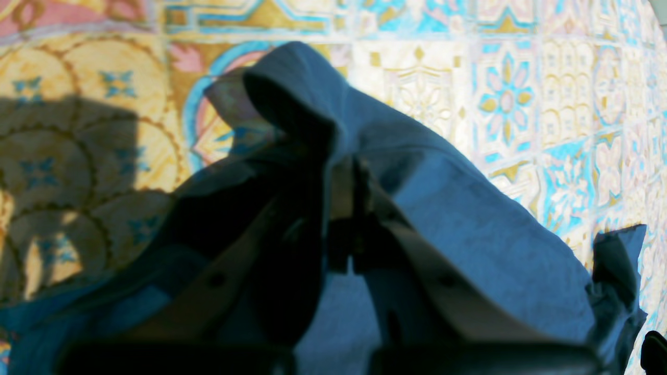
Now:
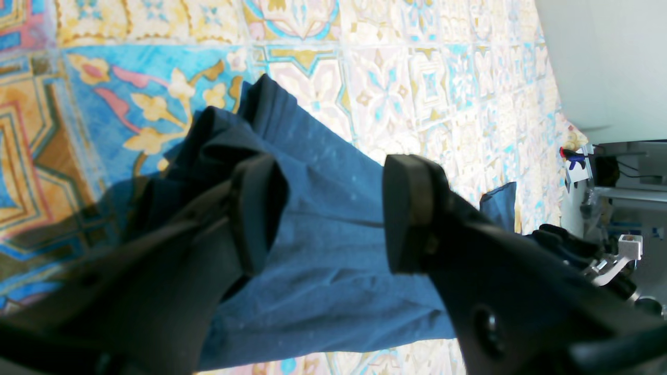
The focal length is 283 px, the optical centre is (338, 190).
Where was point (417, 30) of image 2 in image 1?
[498, 146]
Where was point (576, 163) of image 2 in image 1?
out of view
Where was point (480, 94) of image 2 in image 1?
[596, 202]
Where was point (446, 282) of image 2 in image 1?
on the gripper
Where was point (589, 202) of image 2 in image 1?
out of view
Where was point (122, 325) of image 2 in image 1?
on the gripper
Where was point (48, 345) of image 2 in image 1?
on the gripper
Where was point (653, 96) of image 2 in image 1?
out of view
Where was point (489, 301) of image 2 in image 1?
on the gripper
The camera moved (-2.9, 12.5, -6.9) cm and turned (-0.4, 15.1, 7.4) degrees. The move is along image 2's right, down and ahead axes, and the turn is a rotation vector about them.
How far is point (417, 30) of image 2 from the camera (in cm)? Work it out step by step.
Match in image 1: (498, 146)
Lens distortion: small
Corrected for the turn = (498, 146) rotated by (0.4, -15.1, -7.4) degrees = (405, 135)
Shift in y = 135 - 30 = 105 px
Pixels from centre = 135 - 190 = -55 px
Depth = (focal length · move down - pixels from centre · move ahead) / shift = (283 · 12.5 - (-55) · (-6.9)) / 105 = (3537.5 - 379.5) / 105 = 3158 / 105 = 30.1 cm
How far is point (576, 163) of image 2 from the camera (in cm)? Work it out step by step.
Match in image 1: out of view, so can't triangulate
Depth ≈ 89.2 cm
